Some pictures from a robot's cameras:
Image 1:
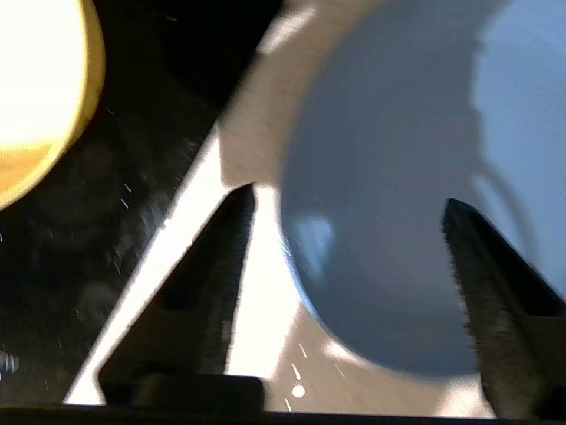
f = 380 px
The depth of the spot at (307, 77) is 6.6 inches.
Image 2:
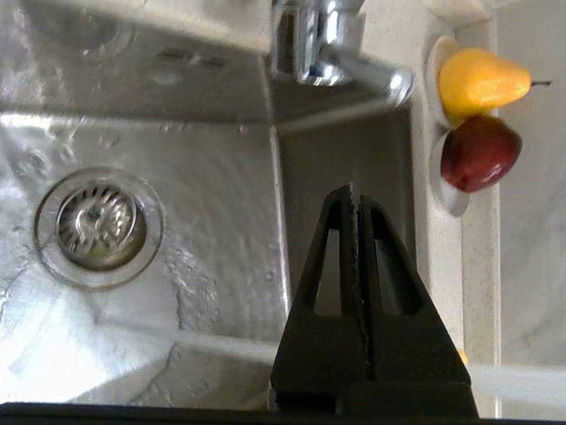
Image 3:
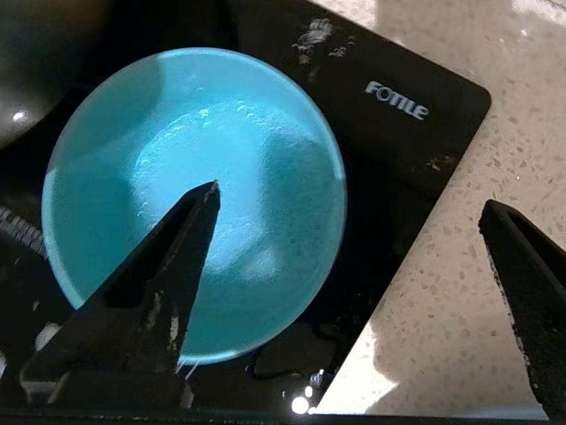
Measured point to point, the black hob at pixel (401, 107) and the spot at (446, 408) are 5.7 inches apart.
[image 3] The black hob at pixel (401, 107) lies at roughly 7.3 inches from the camera.
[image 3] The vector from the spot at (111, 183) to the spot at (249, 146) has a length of 2.6 inches.
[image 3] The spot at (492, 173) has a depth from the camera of 6.8 inches.
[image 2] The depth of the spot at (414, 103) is 16.6 inches.
